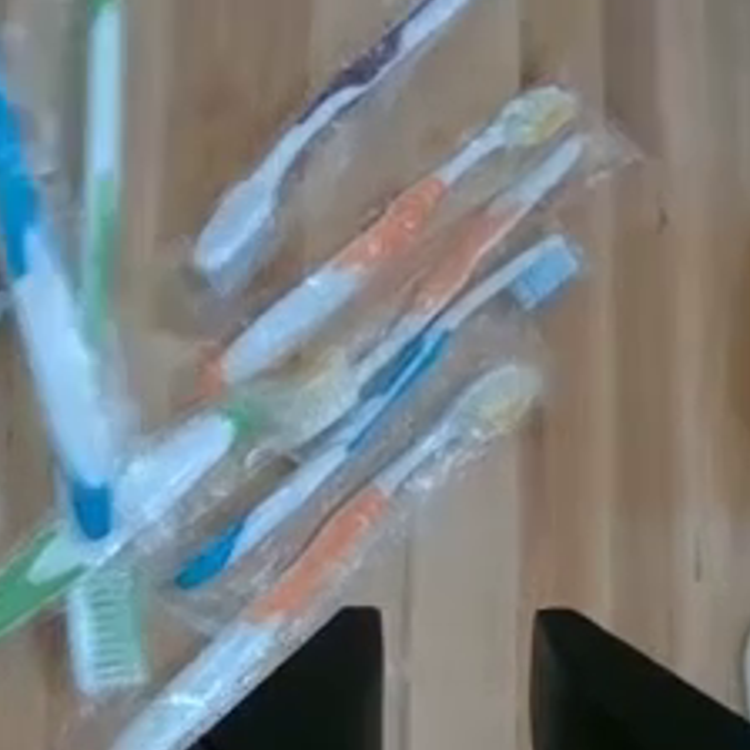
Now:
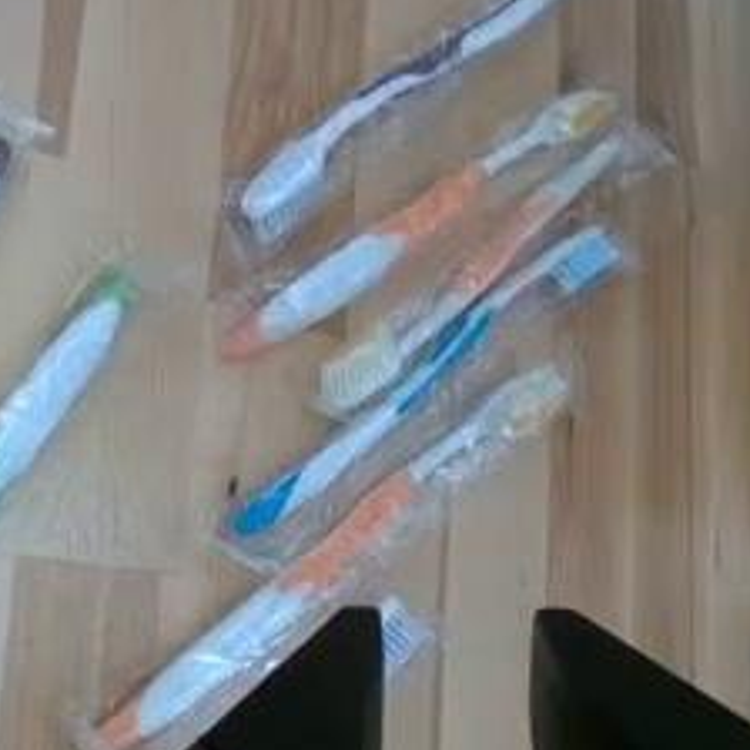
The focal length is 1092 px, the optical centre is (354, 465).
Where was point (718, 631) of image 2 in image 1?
[699, 641]
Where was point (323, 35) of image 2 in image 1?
[265, 44]
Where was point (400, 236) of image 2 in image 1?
[356, 265]
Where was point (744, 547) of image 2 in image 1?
[726, 553]
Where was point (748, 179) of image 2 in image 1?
[722, 171]
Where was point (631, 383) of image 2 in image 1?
[603, 390]
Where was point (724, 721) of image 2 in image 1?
on the gripper
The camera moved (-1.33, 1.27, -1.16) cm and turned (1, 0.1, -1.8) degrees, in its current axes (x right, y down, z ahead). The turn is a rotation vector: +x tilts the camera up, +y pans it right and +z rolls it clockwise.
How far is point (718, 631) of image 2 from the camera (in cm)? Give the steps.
Match in image 1: (699, 641)
Lens distortion: small
With the camera's turn undone = (699, 641) rotated by (-1, -0.1, 1.8) degrees = (692, 671)
Disparity in y = 671 - 631 = 40 px
Pixels from centre = 671 - 465 = 206 px
Depth = (focal length · move down - pixels from centre · move ahead) / disparity = (1092 · 1.27 - 206 · (-1.16)) / 40 = (1386.84 - (-238.96)) / 40 = 1625.8 / 40 = 40.6 cm
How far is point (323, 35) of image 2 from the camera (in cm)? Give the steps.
Match in image 1: (265, 44)
Lens distortion: small
With the camera's turn undone = (265, 44) rotated by (-1, -0.1, 1.8) degrees = (277, 63)
Disparity in x = 277 - 323 = -46 px
Pixels from centre = 277 - 354 = -77 px
Depth = (focal length · move right - pixels from centre · move ahead) / disparity = (1092 · (-1.33) - (-77) · (-1.16)) / (-46) = (-1452.36 - 89.32) / (-46) = -1541.68 / (-46) = 33.5 cm
